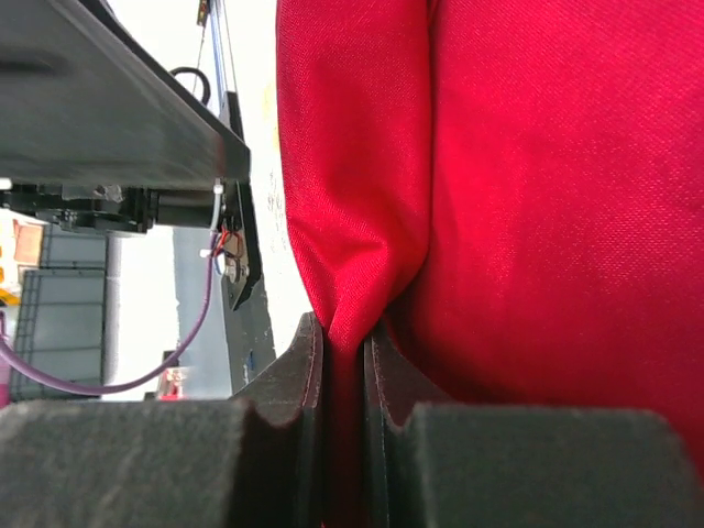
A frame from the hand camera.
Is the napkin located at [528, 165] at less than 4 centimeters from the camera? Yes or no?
No
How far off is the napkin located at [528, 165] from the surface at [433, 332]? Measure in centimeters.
The distance is about 5.4 centimeters.
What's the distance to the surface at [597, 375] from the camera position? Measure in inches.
Roughly 3.3 inches from the viewpoint.
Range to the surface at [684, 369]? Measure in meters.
Depth: 0.072 meters.
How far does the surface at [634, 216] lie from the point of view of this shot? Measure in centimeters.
Depth: 8.0 centimeters.
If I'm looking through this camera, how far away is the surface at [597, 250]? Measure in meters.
About 0.085 meters from the camera.
